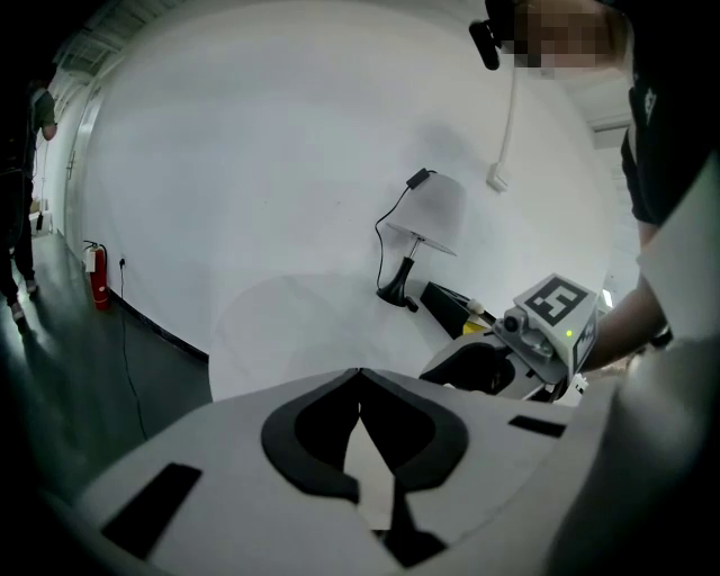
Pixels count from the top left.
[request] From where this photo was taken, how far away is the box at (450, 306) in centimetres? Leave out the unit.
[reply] 45.4
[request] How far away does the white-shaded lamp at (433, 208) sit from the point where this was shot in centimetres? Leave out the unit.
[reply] 35.6
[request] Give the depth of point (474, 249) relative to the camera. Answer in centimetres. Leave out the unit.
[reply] 59.9
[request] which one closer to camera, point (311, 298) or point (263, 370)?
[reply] point (263, 370)
